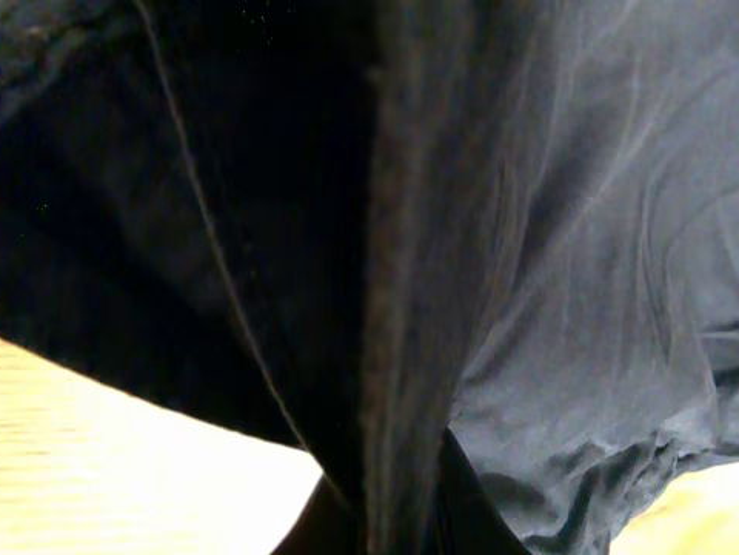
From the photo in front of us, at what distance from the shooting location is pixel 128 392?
7.21 inches

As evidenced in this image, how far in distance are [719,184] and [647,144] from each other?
0.048 metres

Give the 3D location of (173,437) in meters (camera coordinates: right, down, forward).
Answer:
(-0.073, 0.060, 0.191)

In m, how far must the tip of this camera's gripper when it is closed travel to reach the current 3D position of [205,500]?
0.138

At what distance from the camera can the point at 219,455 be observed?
19.7 centimetres

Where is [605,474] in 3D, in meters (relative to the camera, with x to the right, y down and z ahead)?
(0.122, 0.102, 0.251)

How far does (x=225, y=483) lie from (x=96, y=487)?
0.046 metres

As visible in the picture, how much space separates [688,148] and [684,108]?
1.9 cm

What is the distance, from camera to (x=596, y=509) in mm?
248

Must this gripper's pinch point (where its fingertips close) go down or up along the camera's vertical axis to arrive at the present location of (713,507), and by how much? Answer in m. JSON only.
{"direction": "down", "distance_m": 0.097}

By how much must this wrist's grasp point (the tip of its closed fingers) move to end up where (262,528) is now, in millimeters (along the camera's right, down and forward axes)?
(-49, 70, 114)

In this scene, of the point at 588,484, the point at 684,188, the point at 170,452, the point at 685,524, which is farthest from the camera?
the point at 685,524

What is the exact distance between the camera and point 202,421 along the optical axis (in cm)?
19.1

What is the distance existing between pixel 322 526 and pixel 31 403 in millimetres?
160

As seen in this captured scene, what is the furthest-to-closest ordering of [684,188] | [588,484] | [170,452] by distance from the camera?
[588,484] > [684,188] > [170,452]

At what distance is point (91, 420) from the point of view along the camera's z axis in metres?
0.183

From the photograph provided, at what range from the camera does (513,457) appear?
23.6 cm

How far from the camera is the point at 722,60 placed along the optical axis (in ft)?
0.641

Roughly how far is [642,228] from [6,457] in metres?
0.267

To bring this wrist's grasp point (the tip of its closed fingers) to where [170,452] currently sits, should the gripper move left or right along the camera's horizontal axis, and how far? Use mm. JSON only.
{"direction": "left", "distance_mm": 80}

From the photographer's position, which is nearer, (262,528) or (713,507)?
(262,528)

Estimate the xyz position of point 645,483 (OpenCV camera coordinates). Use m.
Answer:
(0.146, 0.109, 0.254)

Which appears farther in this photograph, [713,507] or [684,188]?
[713,507]

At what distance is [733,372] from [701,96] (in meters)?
0.146

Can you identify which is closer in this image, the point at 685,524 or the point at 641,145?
the point at 641,145

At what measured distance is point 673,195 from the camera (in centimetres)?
21.8

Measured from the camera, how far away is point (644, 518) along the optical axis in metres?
0.263
